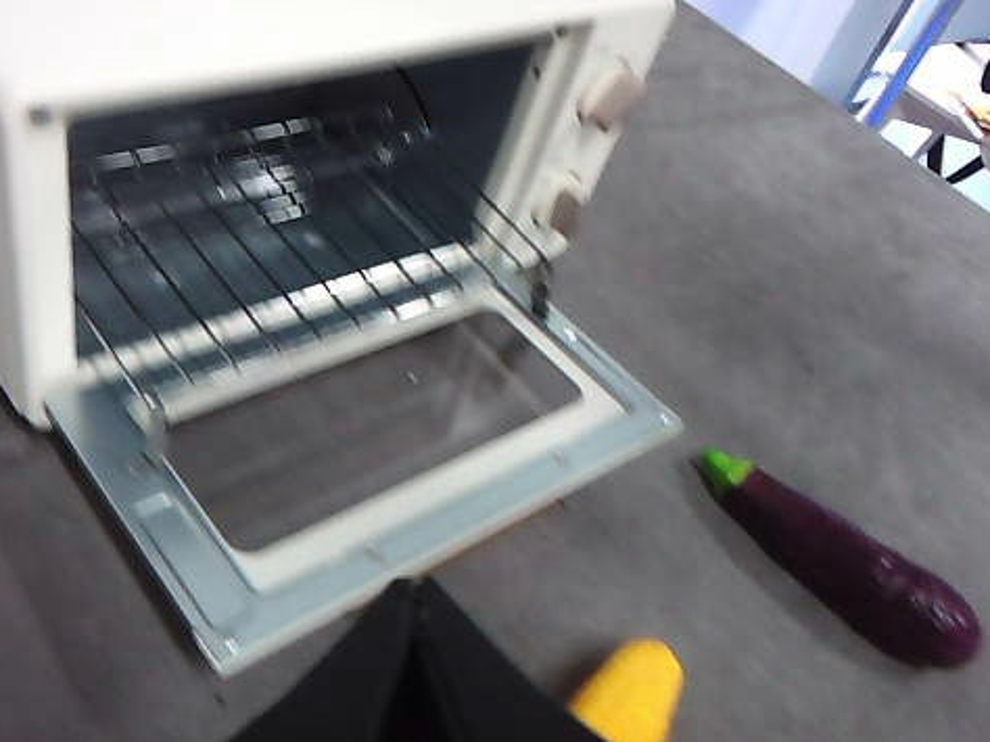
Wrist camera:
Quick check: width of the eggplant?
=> Best guess: 1.6 in.
